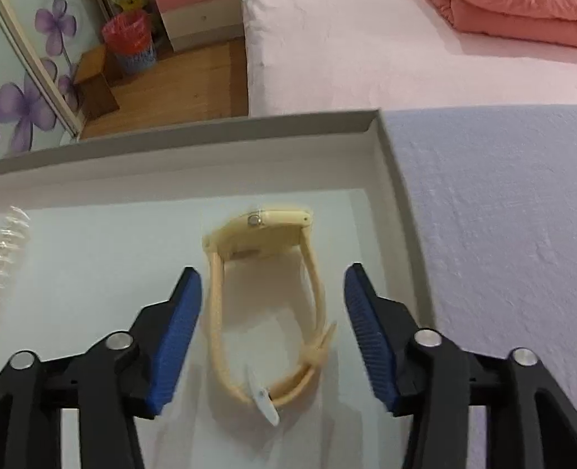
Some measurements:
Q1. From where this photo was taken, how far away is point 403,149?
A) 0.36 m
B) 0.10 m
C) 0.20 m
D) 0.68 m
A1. C

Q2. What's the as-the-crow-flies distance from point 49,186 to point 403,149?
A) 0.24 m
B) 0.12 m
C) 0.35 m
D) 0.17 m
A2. A

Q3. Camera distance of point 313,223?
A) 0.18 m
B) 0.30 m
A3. A

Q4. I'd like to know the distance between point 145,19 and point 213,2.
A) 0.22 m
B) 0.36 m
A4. B

